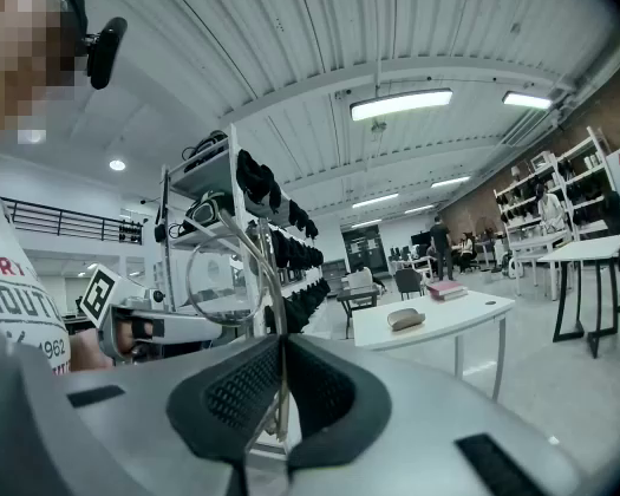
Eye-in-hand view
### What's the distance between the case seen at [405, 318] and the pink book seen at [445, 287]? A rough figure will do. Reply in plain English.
The vector from the case seen at [405, 318] to the pink book seen at [445, 287] has a length of 0.5 m.

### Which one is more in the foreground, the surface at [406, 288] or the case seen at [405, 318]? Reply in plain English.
Of the surface at [406, 288] and the case seen at [405, 318], the lower depth value goes to the case seen at [405, 318].

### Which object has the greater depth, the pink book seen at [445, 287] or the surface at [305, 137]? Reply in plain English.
Comparing the pink book seen at [445, 287] with the surface at [305, 137], the object at greater depth is the surface at [305, 137].

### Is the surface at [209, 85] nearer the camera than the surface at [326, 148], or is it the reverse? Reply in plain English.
Looking at the surface at [209, 85] and the surface at [326, 148], what sits nearer the lens is the surface at [209, 85].

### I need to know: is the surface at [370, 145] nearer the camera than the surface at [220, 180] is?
No

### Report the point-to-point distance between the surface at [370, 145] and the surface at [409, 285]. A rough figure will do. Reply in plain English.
The estimated distance from the surface at [409, 285] to the surface at [370, 145] is 2.3 m.

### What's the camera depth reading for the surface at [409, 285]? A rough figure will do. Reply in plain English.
The surface at [409, 285] lies at roughly 2.7 m from the camera.

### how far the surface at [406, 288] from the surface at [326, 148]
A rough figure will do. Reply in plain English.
The Euclidean distance from the surface at [406, 288] to the surface at [326, 148] measures 2.6 m.

